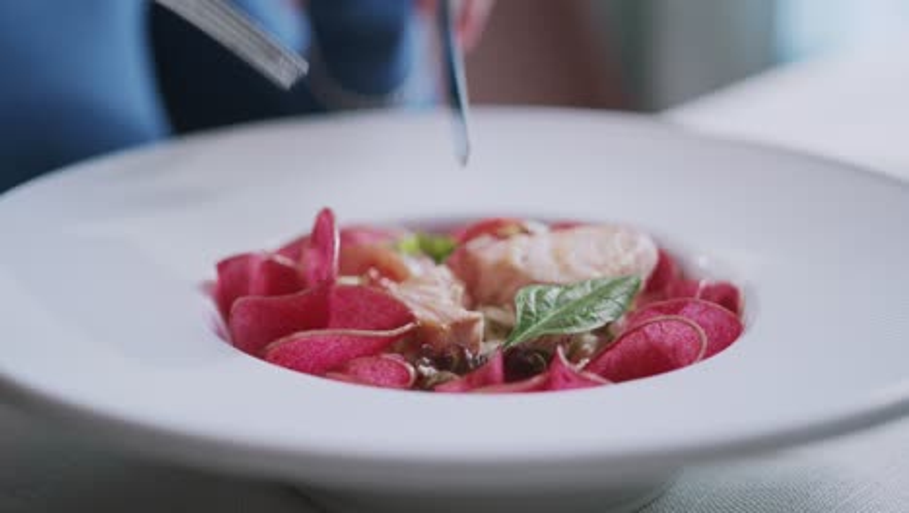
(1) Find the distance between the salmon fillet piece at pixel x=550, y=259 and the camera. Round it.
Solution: roughly 56 centimeters
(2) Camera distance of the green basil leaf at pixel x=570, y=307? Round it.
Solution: roughly 52 centimeters
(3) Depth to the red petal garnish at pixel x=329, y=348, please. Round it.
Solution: roughly 49 centimeters
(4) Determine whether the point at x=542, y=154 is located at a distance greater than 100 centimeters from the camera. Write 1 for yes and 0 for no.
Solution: 0
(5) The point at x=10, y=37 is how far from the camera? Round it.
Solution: roughly 71 centimeters
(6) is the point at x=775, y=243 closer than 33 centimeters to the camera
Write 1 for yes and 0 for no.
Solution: 0
